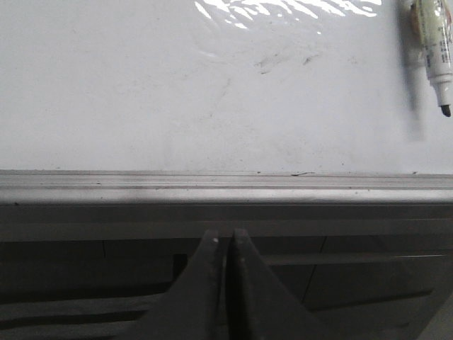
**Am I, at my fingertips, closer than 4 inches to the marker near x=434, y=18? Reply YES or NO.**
NO

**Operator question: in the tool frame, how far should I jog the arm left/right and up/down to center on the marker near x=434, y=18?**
right 5.6 inches, up 3.0 inches

